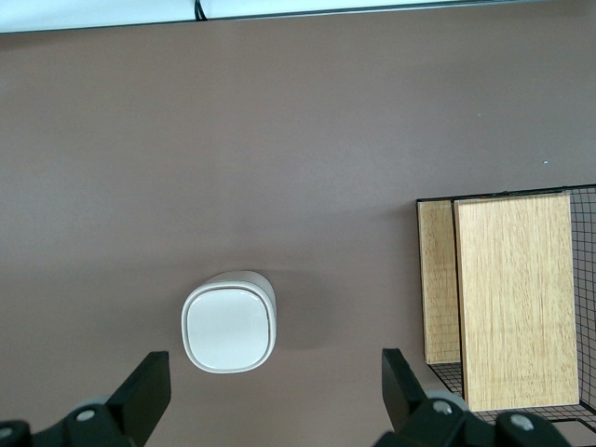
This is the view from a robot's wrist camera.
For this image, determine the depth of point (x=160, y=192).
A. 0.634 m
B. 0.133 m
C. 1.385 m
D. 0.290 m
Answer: A. 0.634 m
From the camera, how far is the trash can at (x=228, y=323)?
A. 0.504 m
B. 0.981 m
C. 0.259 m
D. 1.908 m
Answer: A. 0.504 m
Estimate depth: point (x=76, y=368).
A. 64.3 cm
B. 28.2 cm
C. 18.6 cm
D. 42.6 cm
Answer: A. 64.3 cm
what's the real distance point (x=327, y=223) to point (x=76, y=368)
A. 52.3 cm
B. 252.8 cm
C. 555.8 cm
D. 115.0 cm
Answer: A. 52.3 cm
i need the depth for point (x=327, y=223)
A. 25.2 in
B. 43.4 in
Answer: A. 25.2 in
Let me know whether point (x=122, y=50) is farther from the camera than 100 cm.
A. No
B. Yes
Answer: A. No
